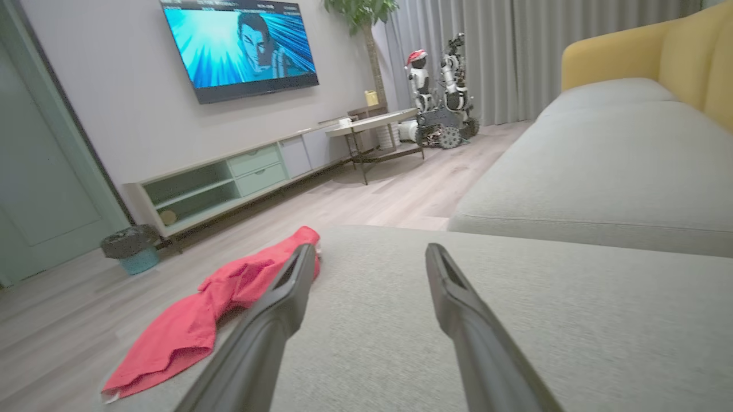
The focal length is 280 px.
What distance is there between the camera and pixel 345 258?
0.452m

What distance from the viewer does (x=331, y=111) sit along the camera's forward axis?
2.978 m

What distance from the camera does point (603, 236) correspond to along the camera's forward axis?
1.463 ft

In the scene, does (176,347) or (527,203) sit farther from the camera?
(527,203)

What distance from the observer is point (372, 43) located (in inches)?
121.50

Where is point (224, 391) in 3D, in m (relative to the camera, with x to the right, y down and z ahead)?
(-0.032, 0.036, 0.062)

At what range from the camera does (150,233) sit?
170.3 centimetres

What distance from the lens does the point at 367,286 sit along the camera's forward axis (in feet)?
1.192

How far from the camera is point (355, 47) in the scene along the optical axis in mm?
3155

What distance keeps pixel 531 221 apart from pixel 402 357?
0.400m

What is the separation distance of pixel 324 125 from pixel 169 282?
176.0 centimetres

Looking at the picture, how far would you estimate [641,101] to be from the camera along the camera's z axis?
1103 mm

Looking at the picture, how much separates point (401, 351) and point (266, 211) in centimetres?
213.8

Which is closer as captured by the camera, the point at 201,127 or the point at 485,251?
the point at 485,251

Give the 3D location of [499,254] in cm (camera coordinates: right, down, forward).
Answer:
(17.1, 3.2, 36.7)

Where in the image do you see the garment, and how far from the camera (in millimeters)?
(229, 292), 374 millimeters

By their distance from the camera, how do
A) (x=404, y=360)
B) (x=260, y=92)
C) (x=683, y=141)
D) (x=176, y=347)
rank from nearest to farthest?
(x=404, y=360) → (x=176, y=347) → (x=683, y=141) → (x=260, y=92)

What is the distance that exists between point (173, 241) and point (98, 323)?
2.110 feet
